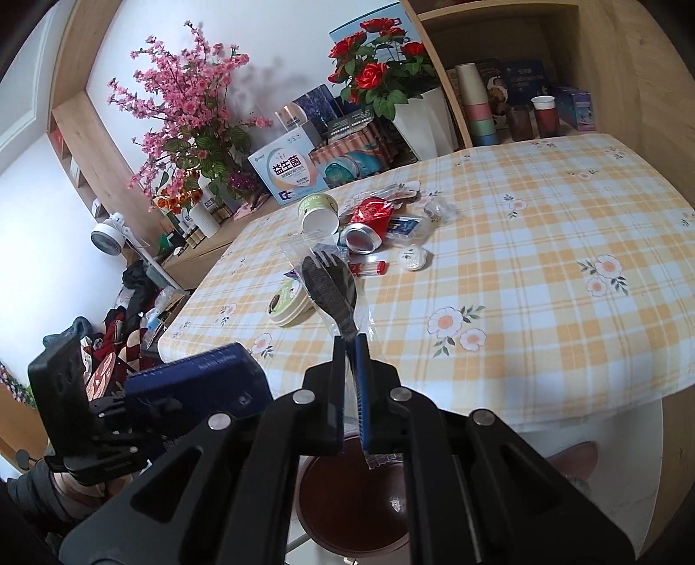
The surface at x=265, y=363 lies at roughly 0.354 m from the camera.
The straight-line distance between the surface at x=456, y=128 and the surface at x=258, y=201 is 0.934 m.
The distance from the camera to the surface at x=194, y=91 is 0.729 m.
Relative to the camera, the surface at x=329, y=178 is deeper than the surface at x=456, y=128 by 0.167 m.
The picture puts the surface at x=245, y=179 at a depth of 1.149 m.
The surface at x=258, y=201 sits 1.195 m from the camera.
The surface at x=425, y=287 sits 0.321 m from the camera.
